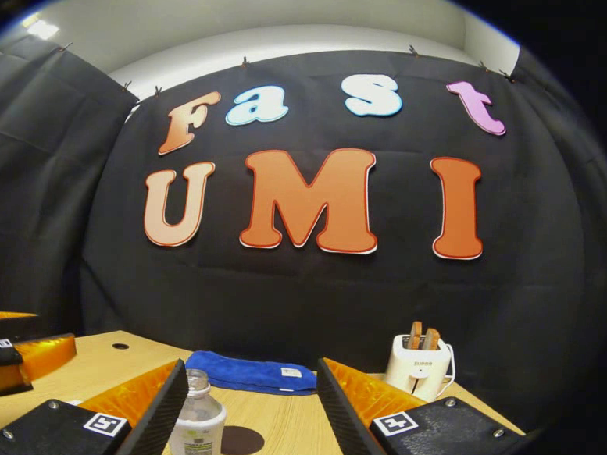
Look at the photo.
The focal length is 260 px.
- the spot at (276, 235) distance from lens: 26.3 inches
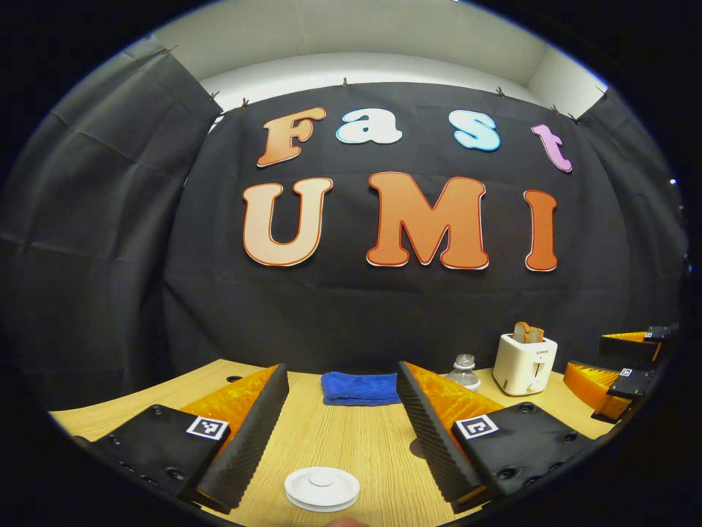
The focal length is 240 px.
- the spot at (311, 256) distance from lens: 28.2 inches
